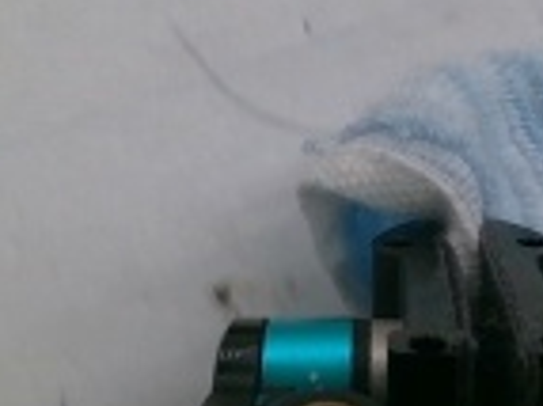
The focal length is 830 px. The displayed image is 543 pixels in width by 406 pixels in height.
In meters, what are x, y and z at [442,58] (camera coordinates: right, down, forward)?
(0.033, -0.027, 0.156)

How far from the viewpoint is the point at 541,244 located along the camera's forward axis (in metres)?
0.10

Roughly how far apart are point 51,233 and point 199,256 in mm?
22

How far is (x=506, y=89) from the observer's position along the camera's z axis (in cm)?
13.2

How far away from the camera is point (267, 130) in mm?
143

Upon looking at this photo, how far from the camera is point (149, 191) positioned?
0.442 feet

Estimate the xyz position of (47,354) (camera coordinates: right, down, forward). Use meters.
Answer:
(-0.031, 0.021, 0.118)

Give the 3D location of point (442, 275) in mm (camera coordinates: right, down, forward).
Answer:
(19, 8, 91)

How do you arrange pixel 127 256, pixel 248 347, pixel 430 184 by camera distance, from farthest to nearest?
pixel 127 256
pixel 430 184
pixel 248 347

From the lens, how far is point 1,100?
14.3 cm

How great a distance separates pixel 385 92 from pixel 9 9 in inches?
2.68

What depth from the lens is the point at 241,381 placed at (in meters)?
0.08

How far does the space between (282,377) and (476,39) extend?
0.10 meters

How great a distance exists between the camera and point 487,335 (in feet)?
0.28

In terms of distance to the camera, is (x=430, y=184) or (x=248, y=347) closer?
(x=248, y=347)

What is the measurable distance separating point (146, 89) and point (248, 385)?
0.08 metres

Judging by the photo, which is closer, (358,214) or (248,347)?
(248,347)

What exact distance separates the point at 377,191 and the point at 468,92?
35 mm

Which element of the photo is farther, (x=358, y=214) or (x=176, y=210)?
(x=176, y=210)

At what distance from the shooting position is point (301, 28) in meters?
0.16

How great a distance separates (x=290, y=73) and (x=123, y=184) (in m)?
0.04

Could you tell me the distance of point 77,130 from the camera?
5.53 inches

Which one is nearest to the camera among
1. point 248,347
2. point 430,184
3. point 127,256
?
point 248,347
